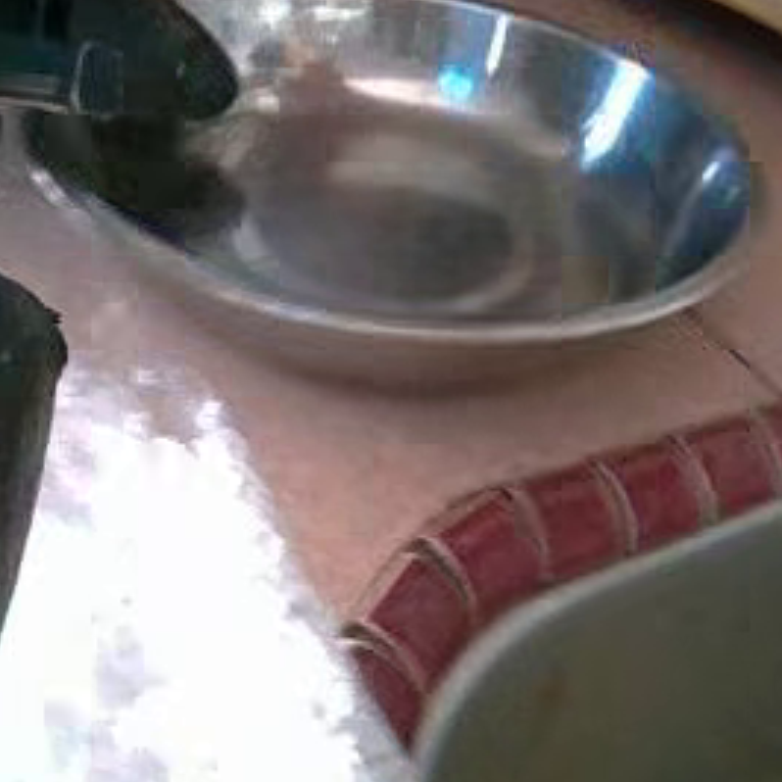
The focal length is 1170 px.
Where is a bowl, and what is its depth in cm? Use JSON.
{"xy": [442, 192], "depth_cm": 29.9}
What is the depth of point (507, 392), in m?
0.243
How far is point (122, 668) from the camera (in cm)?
12.8
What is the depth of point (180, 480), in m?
0.151
